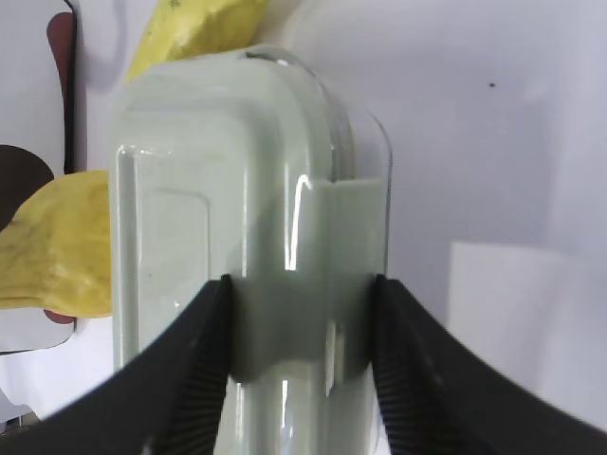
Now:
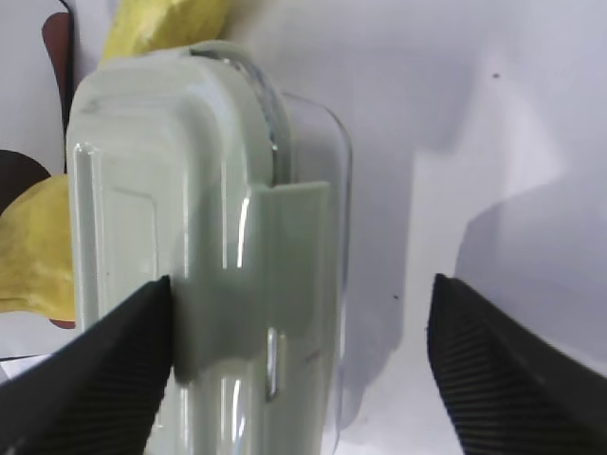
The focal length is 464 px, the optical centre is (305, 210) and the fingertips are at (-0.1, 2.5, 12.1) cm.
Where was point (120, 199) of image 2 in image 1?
[167, 199]
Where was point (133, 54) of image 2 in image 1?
[168, 59]
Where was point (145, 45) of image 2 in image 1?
[179, 52]
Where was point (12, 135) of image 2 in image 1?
[13, 130]
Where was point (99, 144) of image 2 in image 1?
[145, 146]
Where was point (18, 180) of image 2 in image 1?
[24, 178]
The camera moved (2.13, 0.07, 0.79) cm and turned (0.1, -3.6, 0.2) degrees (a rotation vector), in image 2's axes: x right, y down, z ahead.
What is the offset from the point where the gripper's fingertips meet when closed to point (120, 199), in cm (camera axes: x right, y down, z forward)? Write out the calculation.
Match in image 1: (167, 199)
Lens distortion: small
Without the rotation = (167, 199) rotated by (-0.1, 3.6, -0.2) degrees = (198, 200)
Disparity in x = 198 - 120 = 78 px
Pixels from centre = 198 - 305 = -107 px
Depth = (focal length * move right - pixels from centre * move ahead) / disparity = (464 * 2.13 - (-107) * 0.79) / 78 = (988.32 - (-84.53)) / 78 = 1072.85 / 78 = 13.8 cm
Right of the camera = (x - centre x) * depth / focal length = (120 - 305) * 13.8 / 464 = -5.5 cm
Down from the camera = (y - centre y) * depth / focal length = (199 - 210) * 13.8 / 464 = -0.3 cm
From the fingertips = (right, down, depth) - fingertips = (-5.5, -0.3, 13.8) - (-0.1, 2.5, 12.1) = (-5.4, -2.8, 1.7) cm
Would the fingertips close on that exact spot? no
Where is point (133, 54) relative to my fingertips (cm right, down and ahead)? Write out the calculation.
Match in image 1: (168, 59)
Lens distortion: small
Without the rotation = (168, 59) rotated by (-0.1, 3.6, -0.2) degrees = (199, 63)
Disparity in x = 199 - 133 = 66 px
Pixels from centre = 199 - 305 = -106 px
Depth = (focal length * move right - pixels from centre * move ahead) / disparity = (464 * 2.13 - (-106) * 0.79) / 66 = (988.32 - (-83.74)) / 66 = 1072.06 / 66 = 16.2 cm
Right of the camera = (x - centre x) * depth / focal length = (133 - 305) * 16.2 / 464 = -6.0 cm
Down from the camera = (y - centre y) * depth / focal length = (54 - 210) * 16.2 / 464 = -5.4 cm
From the fingertips = (right, down, depth) - fingertips = (-6.0, -5.4, 16.2) - (-0.1, 2.5, 12.1) = (-5.9, -7.9, 4.1) cm
Would the fingertips close on that exact spot? no
